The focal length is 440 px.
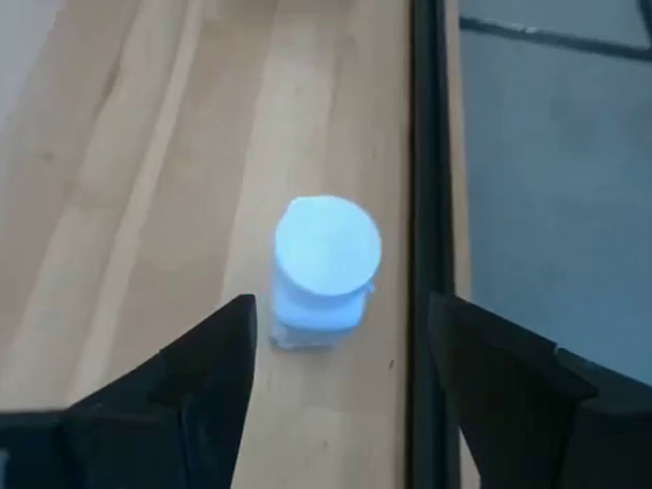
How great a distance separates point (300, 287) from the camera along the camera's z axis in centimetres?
15.6

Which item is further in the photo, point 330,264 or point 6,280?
point 6,280

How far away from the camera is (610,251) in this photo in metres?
1.236

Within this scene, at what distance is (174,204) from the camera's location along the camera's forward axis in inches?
9.70

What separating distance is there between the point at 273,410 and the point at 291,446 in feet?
0.059

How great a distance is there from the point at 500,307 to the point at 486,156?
455 millimetres

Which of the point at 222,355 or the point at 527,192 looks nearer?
the point at 222,355

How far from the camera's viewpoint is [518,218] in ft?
4.058

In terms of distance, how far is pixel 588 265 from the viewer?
1209mm

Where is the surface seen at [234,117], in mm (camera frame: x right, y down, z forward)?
(-58, -81, 275)

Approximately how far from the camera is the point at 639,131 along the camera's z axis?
1431mm

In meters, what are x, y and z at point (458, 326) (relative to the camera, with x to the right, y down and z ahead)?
(0.028, 0.017, 0.095)

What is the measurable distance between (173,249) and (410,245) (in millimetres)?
134

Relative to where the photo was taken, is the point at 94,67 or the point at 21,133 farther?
the point at 94,67

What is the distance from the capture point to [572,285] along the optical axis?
1.178 m

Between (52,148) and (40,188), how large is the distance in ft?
0.088

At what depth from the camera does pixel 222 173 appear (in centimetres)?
25.9

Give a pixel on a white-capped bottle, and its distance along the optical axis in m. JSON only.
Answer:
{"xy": [325, 273], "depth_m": 0.157}
